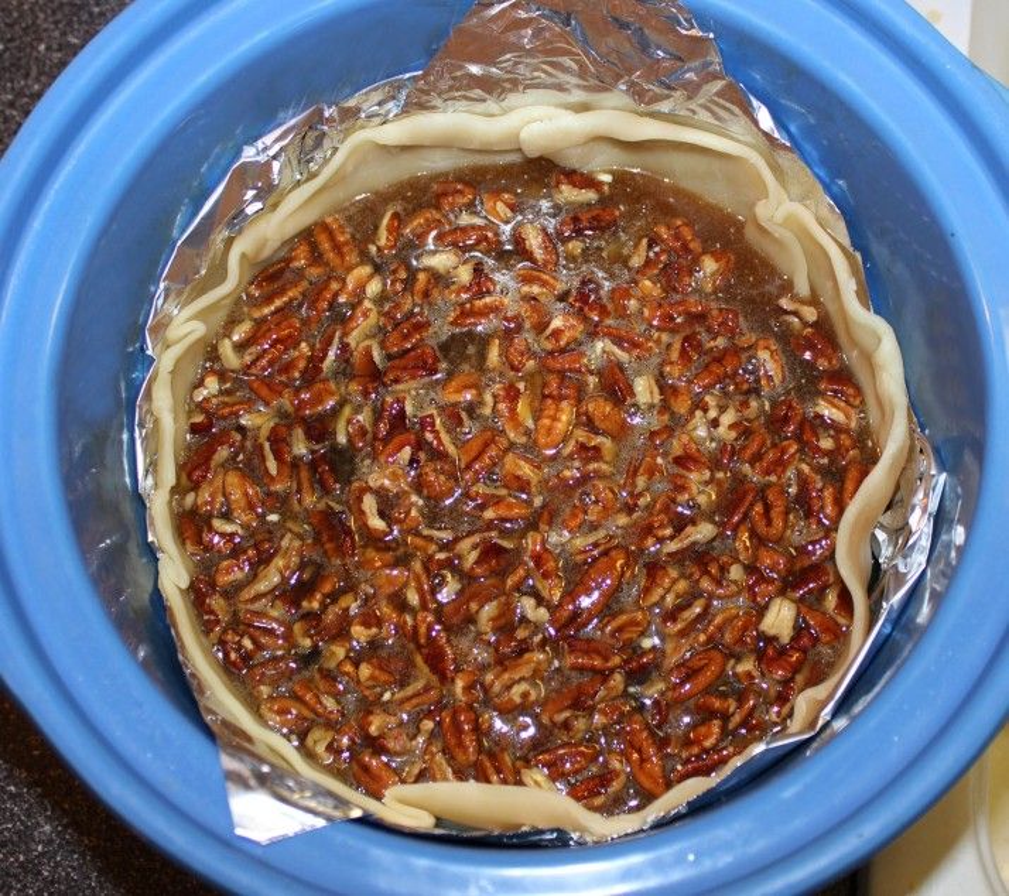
Query: what is distance between the pecan pie at (529, 475) and the spot at pixel (471, 212)
Result: 9.5 centimetres
Query: depth of the pecan pie
Result: 58.9 centimetres
Query: how far is the spot at pixel (546, 765) from the spot at pixel (471, 517) in real life
Result: 7.9 centimetres
Query: What's the camera depth reading for the spot at pixel (546, 765)?
Result: 56.9 centimetres
Query: i need the depth for the spot at pixel (471, 212)
Result: 62.7 centimetres
Query: So is the spot at pixel (536, 208) further from the camera than 100 centimetres, would you say? Yes or no?
Result: no
